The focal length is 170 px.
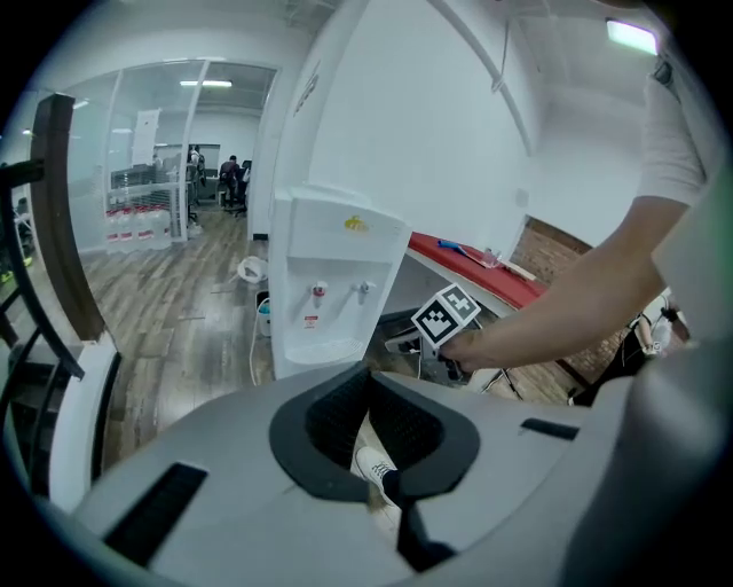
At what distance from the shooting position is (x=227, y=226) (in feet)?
8.708

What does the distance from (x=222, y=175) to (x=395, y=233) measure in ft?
16.175

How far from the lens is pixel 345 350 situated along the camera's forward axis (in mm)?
499

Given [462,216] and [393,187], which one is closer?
[393,187]

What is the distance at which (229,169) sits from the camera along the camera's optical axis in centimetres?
282.3

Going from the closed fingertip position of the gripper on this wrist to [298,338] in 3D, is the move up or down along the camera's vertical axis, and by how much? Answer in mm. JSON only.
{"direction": "down", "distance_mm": 72}

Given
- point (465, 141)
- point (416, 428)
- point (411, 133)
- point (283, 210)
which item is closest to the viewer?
point (416, 428)

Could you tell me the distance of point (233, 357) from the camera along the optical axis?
78.6 cm

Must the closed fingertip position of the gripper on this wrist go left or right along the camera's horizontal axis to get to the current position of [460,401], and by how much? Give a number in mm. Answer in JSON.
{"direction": "right", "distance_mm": 33}

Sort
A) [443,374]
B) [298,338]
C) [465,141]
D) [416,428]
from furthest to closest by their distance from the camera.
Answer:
[465,141] > [298,338] > [443,374] > [416,428]

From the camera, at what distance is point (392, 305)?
51.02 inches

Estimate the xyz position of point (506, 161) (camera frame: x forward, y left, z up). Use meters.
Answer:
(1.059, -1.240, 1.139)

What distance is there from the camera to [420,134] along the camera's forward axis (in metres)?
0.660

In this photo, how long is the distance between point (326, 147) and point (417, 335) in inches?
27.63

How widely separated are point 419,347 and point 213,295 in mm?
1575

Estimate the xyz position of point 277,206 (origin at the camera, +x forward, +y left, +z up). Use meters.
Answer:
(0.228, 0.130, 0.124)

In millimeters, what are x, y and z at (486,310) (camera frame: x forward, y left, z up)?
(1962, -1543, -252)

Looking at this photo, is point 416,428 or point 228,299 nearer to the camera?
point 416,428

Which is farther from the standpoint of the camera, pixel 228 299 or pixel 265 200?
pixel 265 200

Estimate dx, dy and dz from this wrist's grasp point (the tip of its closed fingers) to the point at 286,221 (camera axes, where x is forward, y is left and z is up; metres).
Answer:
(0.137, 0.130, 0.160)

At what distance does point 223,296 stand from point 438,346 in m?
1.549

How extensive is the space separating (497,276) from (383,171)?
0.660 m

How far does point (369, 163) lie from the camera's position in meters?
0.644

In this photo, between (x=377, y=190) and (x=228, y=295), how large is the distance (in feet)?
4.433

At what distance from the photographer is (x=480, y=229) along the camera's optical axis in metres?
1.337

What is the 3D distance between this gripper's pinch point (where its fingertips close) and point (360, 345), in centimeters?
43.5

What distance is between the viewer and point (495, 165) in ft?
3.343
